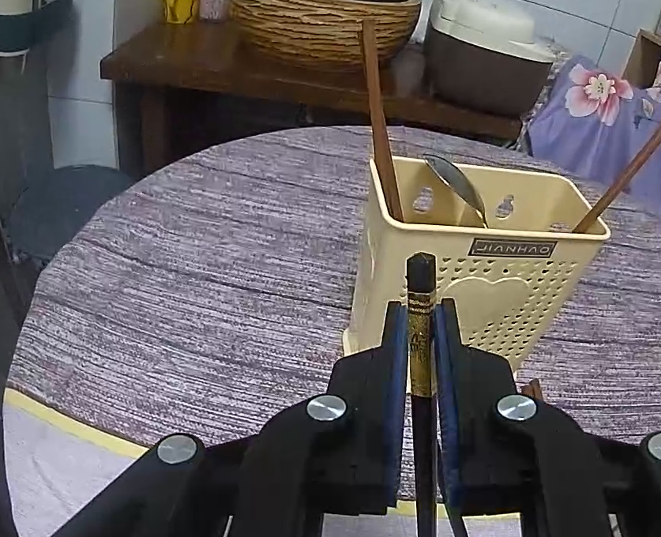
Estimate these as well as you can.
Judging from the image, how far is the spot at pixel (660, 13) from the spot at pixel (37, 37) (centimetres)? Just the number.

153.0

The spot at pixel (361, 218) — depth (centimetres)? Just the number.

49.5

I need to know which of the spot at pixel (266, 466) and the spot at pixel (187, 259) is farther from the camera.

spot at pixel (187, 259)

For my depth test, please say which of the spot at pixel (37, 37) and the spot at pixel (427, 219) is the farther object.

spot at pixel (37, 37)

